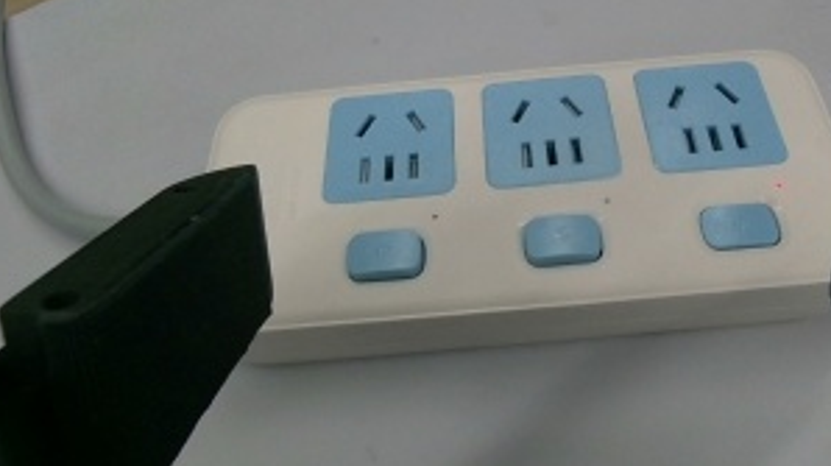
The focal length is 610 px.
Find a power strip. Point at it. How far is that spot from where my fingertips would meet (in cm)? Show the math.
Where the fingertips would meet: pixel (565, 216), depth ≈ 11.2 cm
Power strip: pixel (595, 202), depth ≈ 14.9 cm
Ahead = object depth − fingertip depth = 14.9 − 11.2 = 3.7 cm
Right of the fingertips ≈ 1.1 cm
Down from the fingertips ≈ -0.1 cm
Total distance = √(ahead² + right² + down²) = √(3.7² + 1.1² + (-0.1)²) = 3.9 cm
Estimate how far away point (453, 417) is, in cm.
15.2
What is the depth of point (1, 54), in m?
0.225
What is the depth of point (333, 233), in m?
0.148
